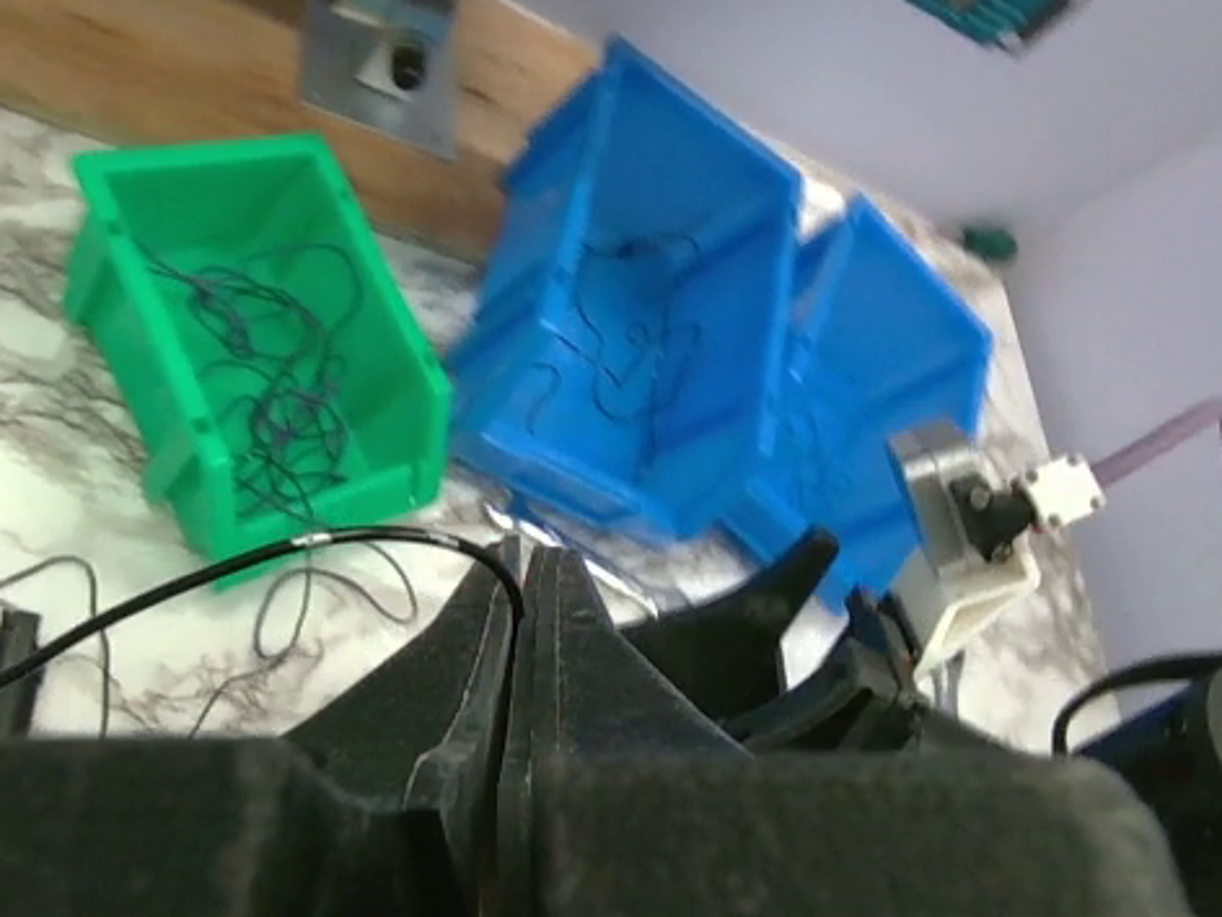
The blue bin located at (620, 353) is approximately 0.17 m in width.
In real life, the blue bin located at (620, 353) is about 0.25 m long.
